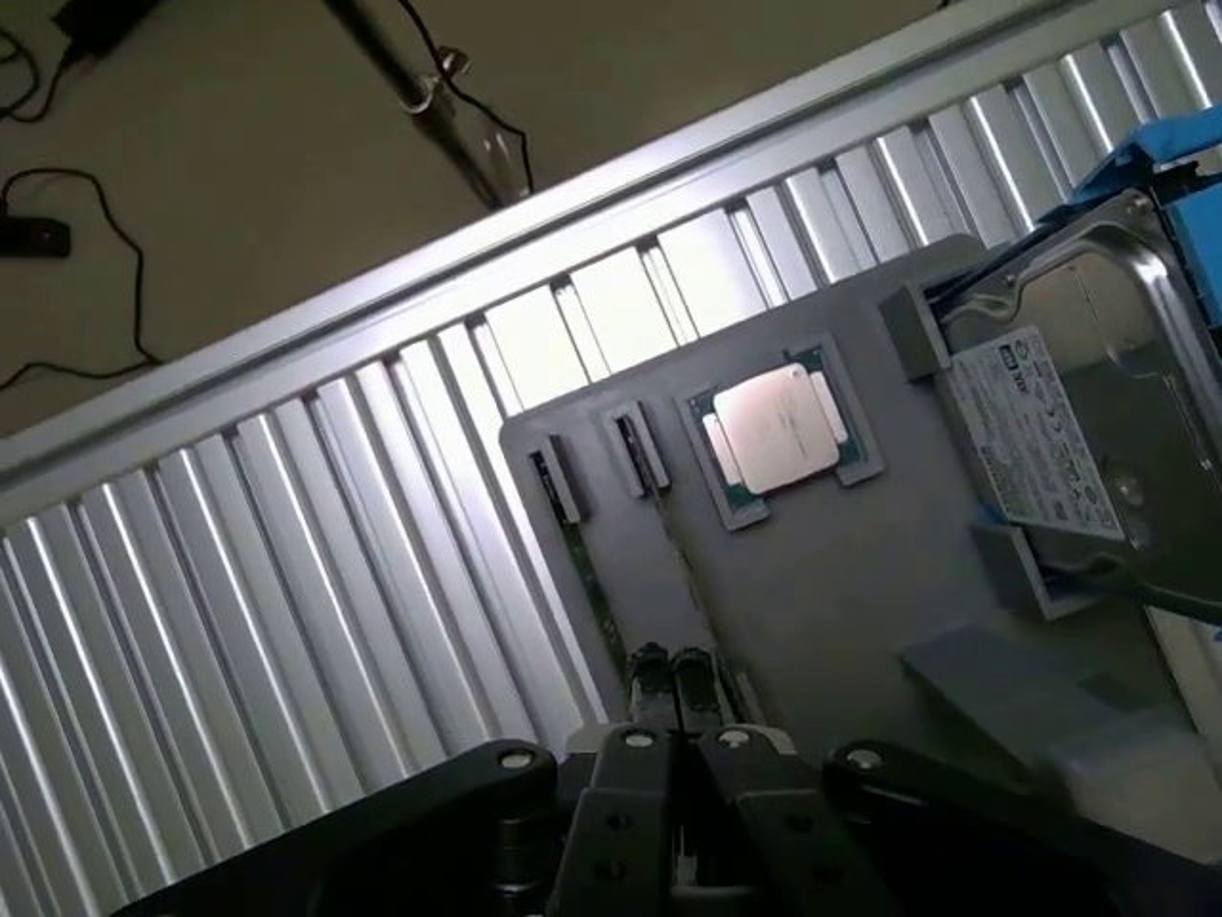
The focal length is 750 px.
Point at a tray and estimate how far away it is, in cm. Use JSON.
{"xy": [820, 591], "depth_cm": 29.6}
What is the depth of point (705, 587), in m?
0.300
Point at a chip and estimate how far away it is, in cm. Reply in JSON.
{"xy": [778, 425], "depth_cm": 28.5}
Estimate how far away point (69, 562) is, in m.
0.332
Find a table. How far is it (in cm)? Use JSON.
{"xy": [287, 610], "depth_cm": 32.1}
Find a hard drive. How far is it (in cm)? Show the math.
Position in the image: (1072, 425)
Opposite edges: (1032, 247), (1165, 605)
Size in pixels = sqrt((1165 - 1032)^2 + (605 - 247)^2) = 382 px
Physical size ≈ 9.8 cm
Depth = focal length * physical size / size in pixels = 750 * 9.8 / 382 = 19.2 cm
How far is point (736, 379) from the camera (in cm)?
29.8
